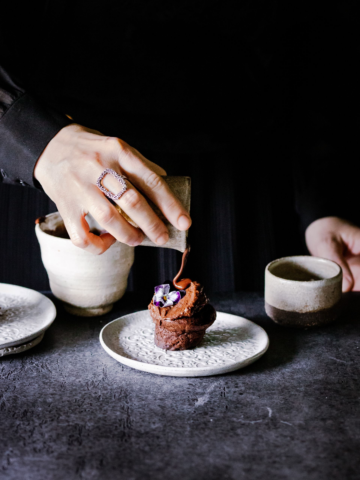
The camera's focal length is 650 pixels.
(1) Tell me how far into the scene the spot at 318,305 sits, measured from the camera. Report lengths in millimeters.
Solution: 667 millimeters
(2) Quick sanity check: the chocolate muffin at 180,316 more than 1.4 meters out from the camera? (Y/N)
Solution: N
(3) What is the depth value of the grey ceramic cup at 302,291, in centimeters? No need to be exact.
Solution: 66 centimeters
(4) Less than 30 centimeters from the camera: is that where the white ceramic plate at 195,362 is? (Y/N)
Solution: N
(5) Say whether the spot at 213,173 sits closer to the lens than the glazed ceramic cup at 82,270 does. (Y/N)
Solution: N
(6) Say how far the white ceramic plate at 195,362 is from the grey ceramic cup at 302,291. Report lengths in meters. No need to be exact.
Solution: 0.14 meters
